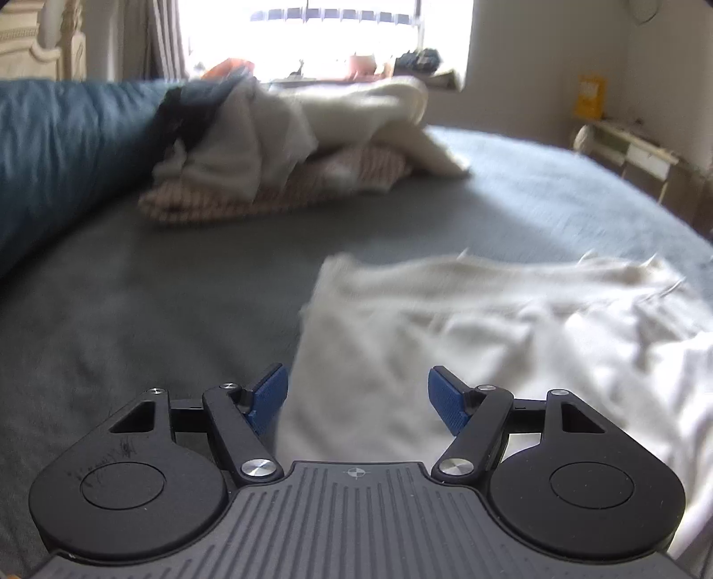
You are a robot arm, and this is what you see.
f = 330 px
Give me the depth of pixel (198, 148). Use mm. Approx. 406 mm.
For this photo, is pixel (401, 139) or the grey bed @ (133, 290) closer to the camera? The grey bed @ (133, 290).
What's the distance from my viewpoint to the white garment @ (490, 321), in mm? Approx. 225 mm.
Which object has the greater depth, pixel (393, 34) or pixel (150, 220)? Pixel (393, 34).
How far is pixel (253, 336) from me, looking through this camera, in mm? Approx. 222 mm.
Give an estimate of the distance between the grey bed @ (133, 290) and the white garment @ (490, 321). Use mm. Approx. 297 mm.
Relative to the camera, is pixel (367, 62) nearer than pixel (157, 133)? No.
